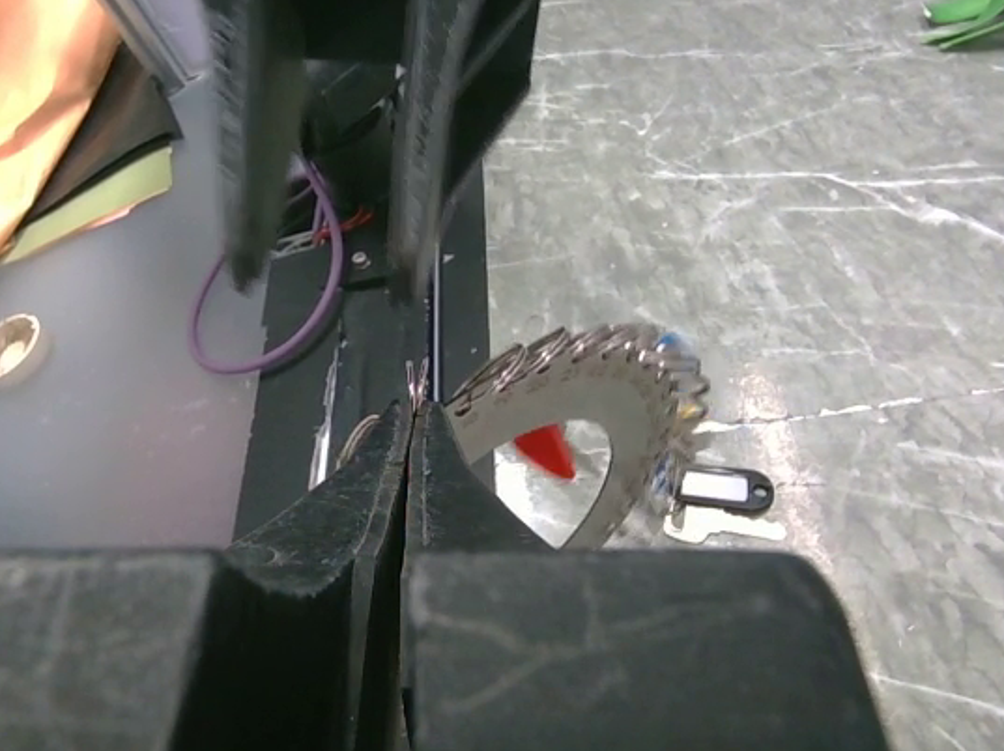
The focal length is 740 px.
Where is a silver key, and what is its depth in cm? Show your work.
Pixel: (702, 520)
Edges: (664, 524), (780, 524)
Span in pixels = 780 - 664 = 116 px
Actual span ≈ 5.2 cm
Depth = focal length * actual span / span in pixels = 740 * 5.2 / 116 = 33.2 cm
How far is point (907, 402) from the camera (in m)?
0.35
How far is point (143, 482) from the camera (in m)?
0.47
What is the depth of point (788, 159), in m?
0.47
